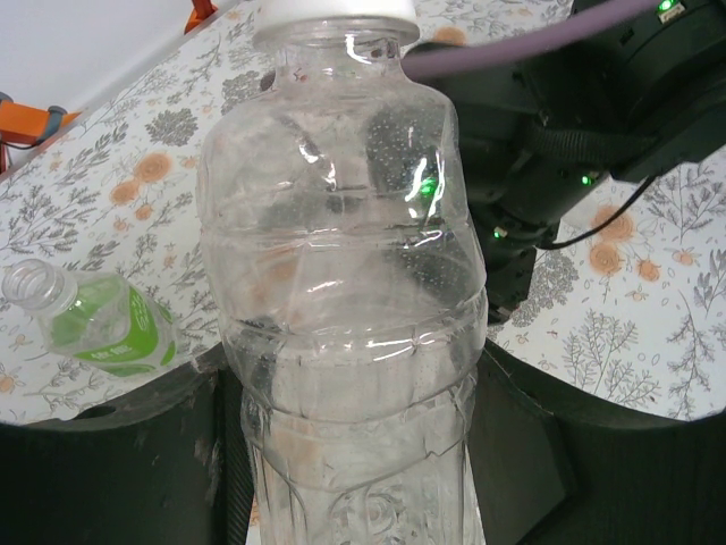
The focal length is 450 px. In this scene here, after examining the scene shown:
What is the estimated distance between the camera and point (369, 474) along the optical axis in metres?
0.083

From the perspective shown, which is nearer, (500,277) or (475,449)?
(475,449)

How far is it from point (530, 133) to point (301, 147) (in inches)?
5.81

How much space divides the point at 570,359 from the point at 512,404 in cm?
33.0

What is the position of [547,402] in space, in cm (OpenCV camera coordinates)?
(3.4, 2.3, 8.0)

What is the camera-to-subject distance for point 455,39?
549 millimetres

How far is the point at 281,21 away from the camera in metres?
0.077

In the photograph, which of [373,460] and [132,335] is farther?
[132,335]

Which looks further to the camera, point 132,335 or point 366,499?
point 132,335

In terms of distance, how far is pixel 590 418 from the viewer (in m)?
0.069

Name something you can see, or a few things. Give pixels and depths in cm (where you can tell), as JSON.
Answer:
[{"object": "green-tinted bottle", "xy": [96, 324], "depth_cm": 29.7}, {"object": "clear bottle", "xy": [346, 261]}, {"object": "white cap", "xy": [335, 15]}]

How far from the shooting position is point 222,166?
0.261ft

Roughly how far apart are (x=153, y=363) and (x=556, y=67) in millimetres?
346

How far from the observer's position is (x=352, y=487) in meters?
0.084

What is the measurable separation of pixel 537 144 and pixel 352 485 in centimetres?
16.6

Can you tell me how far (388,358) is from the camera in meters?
0.075

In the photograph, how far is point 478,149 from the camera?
20.6 cm

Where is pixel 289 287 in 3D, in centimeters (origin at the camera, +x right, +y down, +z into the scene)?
(-1.1, 0.2, 7.4)
